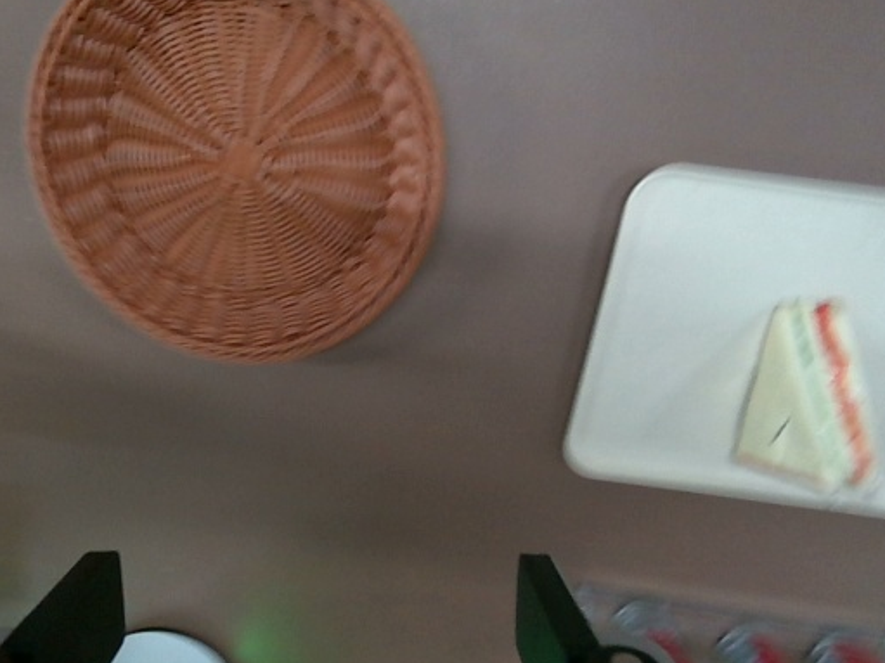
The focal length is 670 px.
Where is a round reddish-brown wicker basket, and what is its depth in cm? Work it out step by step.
Location: (238, 139)
Opposite edges: (30, 144), (442, 144)
Size in pixels = 442 - 30 = 412 px
Actual size: about 28.7 cm
Depth = focal length * actual size / size in pixels = 670 * 28.7 / 412 = 46.7 cm
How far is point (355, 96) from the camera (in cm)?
48.0
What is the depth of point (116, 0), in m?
0.443
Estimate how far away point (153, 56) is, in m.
0.481
